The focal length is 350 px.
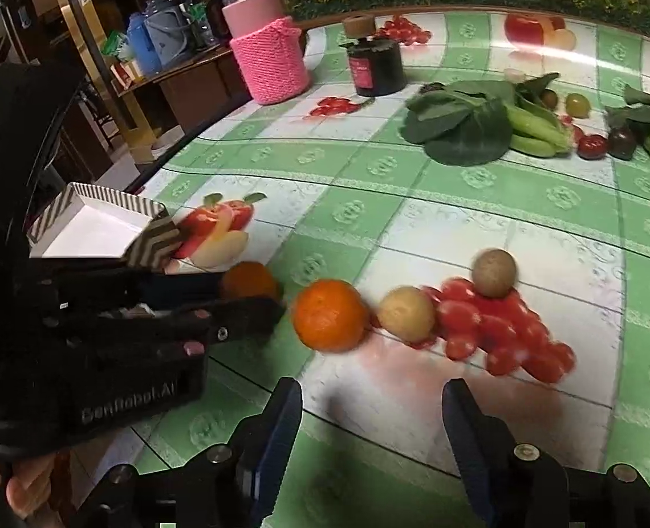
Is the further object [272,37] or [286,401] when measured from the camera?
[272,37]

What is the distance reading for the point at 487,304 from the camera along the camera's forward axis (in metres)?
0.148

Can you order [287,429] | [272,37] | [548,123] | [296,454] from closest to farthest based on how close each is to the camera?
[287,429]
[296,454]
[548,123]
[272,37]

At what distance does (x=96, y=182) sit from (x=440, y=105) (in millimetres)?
3821

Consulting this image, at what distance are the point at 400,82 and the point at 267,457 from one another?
36.5cm

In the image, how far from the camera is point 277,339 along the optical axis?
17.0cm

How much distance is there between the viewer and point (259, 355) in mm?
167

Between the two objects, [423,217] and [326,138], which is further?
[326,138]

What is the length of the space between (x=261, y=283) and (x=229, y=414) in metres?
0.065

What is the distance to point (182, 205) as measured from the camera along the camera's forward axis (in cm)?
29.5

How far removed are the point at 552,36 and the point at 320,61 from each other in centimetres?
33.2

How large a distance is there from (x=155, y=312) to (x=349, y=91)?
12.61 inches

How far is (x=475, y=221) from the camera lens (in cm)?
18.4

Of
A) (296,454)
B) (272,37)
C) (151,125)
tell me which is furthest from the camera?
(151,125)

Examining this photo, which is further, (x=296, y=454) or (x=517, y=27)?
(x=517, y=27)

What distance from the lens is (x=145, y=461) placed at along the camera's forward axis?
0.462 ft

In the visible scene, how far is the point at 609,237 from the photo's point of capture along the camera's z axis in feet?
0.489

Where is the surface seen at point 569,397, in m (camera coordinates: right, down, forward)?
(0.097, 0.052, 0.108)

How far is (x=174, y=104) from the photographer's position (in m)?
1.446

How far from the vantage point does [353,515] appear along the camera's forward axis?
0.106 metres

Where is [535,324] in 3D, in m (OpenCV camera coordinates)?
(0.092, 0.026, 0.134)

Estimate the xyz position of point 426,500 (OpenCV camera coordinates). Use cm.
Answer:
(3.5, 8.6, 10.2)

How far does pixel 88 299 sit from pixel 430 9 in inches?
45.30
